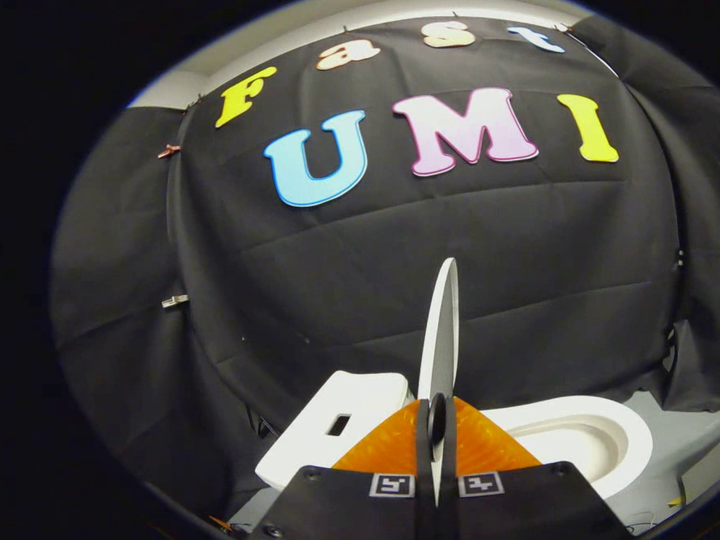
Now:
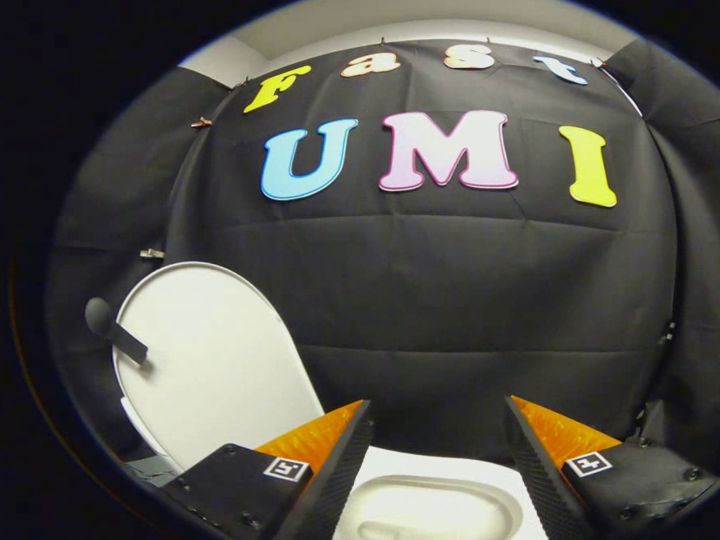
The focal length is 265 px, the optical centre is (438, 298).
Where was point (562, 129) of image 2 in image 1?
[560, 97]
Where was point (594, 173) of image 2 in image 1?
[596, 134]
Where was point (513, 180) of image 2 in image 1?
[534, 150]
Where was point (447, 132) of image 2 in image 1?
[461, 112]
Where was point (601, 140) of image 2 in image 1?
[593, 104]
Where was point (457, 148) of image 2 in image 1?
[477, 126]
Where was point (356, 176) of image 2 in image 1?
[384, 168]
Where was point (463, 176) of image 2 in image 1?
[490, 152]
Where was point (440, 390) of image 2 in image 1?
[515, 343]
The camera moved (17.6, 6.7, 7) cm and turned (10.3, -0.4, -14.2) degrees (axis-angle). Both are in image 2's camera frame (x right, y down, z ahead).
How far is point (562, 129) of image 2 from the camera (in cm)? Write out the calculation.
Same point in image 1: (560, 97)
Lens distortion: too large to triangulate
Depth by eye ≈ 58.8 cm
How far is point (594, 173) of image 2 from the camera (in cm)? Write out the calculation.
Same point in image 1: (596, 134)
Lens distortion: too large to triangulate
Depth by eye ≈ 60.1 cm
